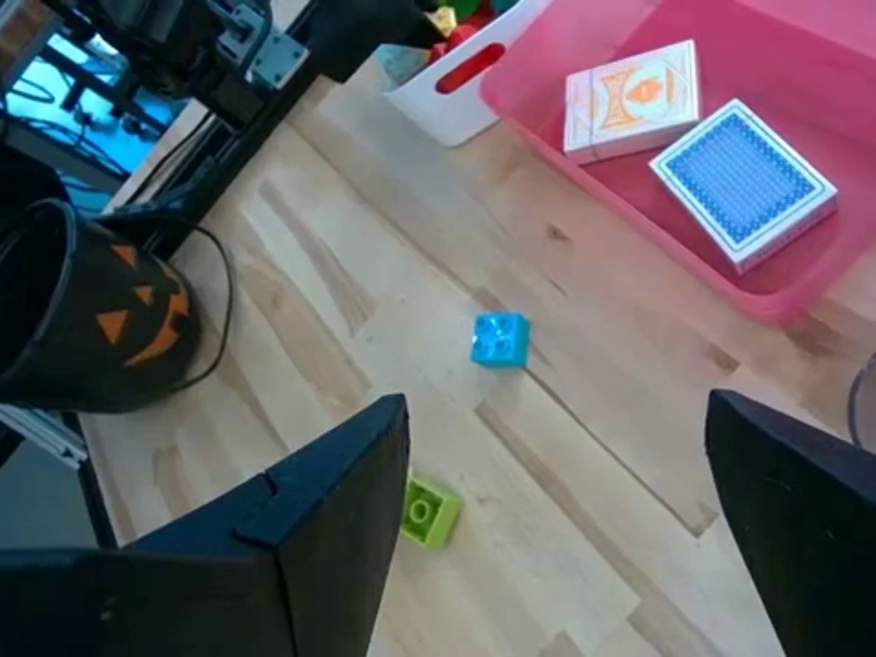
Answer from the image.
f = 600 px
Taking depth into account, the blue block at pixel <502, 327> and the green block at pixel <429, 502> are 119 mm apart.
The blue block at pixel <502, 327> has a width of 36 mm.
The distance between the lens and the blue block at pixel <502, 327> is 387 mm.
